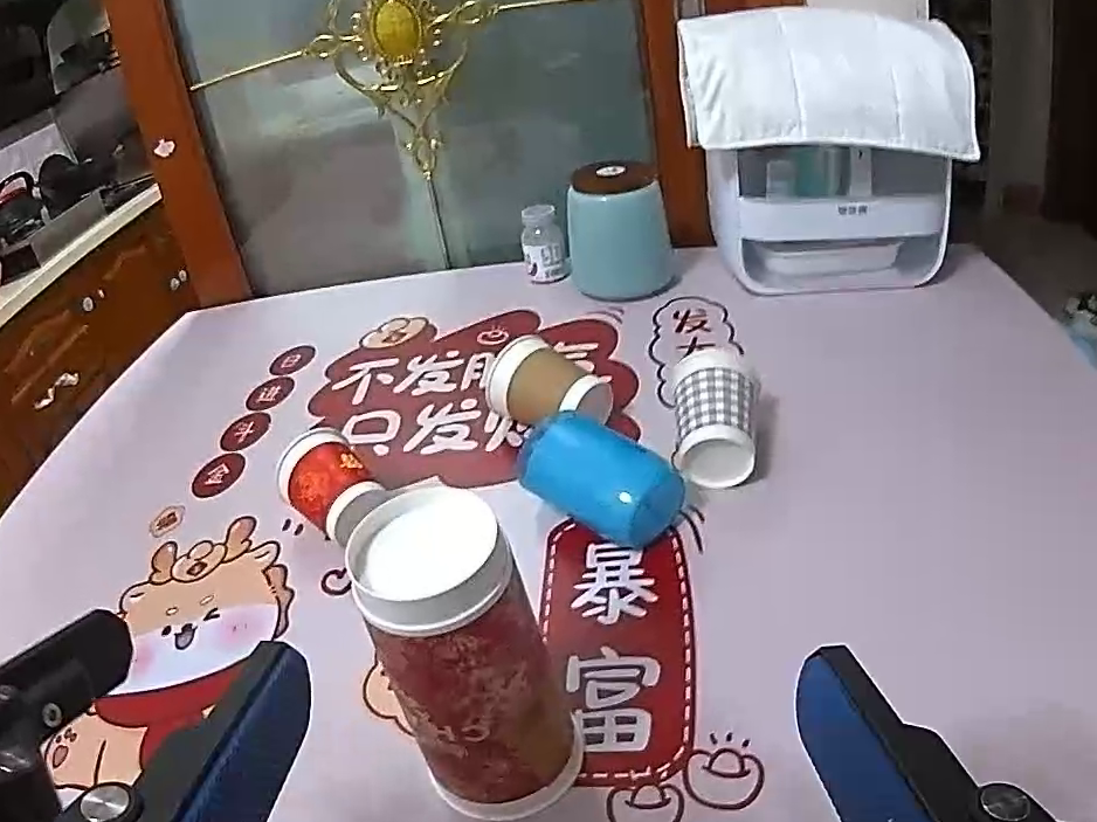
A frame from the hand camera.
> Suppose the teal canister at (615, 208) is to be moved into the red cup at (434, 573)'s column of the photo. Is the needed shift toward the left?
yes
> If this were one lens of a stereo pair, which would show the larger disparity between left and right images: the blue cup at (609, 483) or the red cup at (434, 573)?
the red cup
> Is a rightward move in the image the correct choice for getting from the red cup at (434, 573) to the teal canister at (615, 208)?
yes
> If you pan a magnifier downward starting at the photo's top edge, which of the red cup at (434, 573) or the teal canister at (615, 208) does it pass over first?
the teal canister
